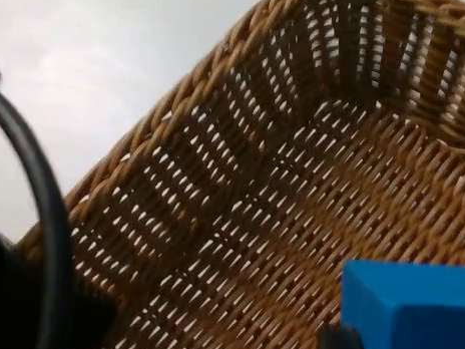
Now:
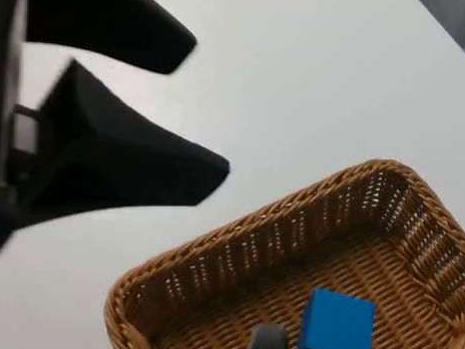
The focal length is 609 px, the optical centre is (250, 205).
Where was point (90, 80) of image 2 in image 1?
moved
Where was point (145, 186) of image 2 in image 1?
moved
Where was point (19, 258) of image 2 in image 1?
out of view
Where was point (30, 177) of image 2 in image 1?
moved
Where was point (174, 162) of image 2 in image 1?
moved
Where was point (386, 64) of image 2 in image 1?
out of view
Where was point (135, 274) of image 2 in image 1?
hidden
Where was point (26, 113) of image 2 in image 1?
moved
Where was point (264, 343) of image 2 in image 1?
on the gripper
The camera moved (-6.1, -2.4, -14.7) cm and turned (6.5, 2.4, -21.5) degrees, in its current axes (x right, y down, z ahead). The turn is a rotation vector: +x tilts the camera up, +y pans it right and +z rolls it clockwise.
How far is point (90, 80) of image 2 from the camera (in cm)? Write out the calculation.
Same point in image 1: it moved, so can't triangulate
Depth: about 16.9 cm
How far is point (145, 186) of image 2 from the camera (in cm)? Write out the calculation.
Same point in image 1: it moved, so can't triangulate
Depth: about 20.1 cm
